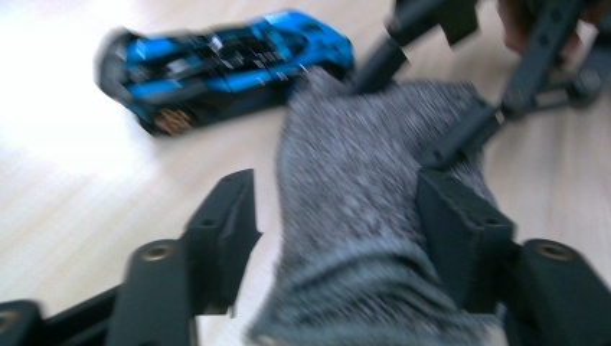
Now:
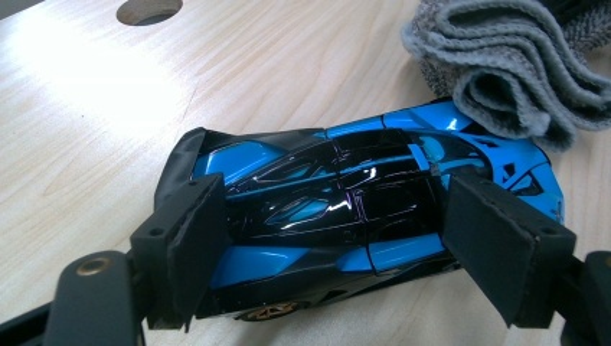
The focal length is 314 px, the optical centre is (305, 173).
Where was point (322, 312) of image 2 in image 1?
[210, 131]
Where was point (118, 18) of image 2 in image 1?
out of view
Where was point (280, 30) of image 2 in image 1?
out of view
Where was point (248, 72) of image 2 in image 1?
[173, 19]
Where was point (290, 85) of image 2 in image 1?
[202, 24]
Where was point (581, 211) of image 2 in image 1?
hidden
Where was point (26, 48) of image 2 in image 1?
out of view
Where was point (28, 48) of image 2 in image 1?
out of view
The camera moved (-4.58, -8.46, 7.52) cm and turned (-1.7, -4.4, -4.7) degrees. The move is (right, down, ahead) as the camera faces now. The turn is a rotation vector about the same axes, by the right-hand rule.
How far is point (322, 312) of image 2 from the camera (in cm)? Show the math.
Same point in image 1: (210, 131)
Lens distortion: small
With the camera's turn undone = (210, 131) rotated by (1.7, 4.4, 4.7) degrees = (239, 116)
Shift in y = 116 - 312 = -196 px
Pixels from centre = 116 - 173 = -57 px
Depth = (focal length · move down - pixels from centre · move ahead) / shift = (314 · (-8.46) - (-57) · 7.52) / (-196) = (-2656.44 - (-428.64)) / (-196) = -2227.8 / (-196) = 11.4 cm
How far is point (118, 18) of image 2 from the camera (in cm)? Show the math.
Same point in image 1: out of view, so can't triangulate
Estimated depth ≈ 23.4 cm
